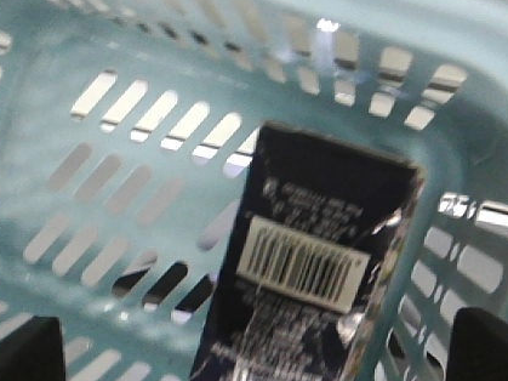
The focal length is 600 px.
Q: How far the fingers are from the light blue basket @ x=72, y=90? Answer in a sentence.
A: I estimate 27.0 cm.
